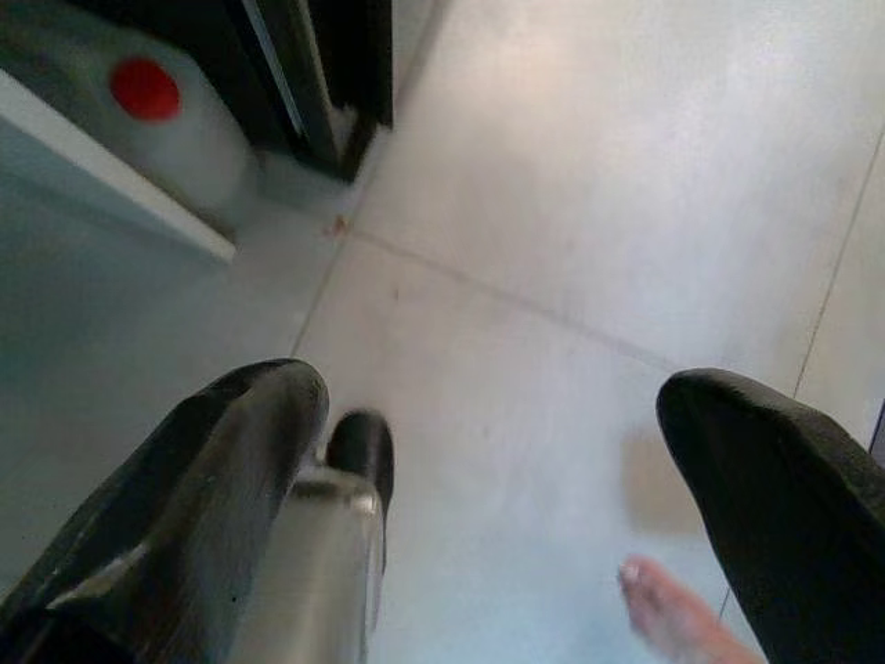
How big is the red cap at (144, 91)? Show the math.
Physical size ≈ 4.2 cm
Endpoints: (126, 110), (166, 70)
Size in pixels = sqrt((166 - 126)^2 + (110 - 70)^2) = 57 px
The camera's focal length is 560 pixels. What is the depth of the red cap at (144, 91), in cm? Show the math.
Distance from the camera = focal length * physical size / size in pixels = 560 * 4.2 / 57 = 41.3 cm
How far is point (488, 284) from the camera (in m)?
0.645
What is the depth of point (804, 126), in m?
0.685
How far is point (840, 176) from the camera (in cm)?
68.8
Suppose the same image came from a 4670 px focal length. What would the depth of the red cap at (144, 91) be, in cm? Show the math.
Distance from the camera = focal length * physical size / size in pixels = 4670 * 4.2 / 57 = 344.1 cm
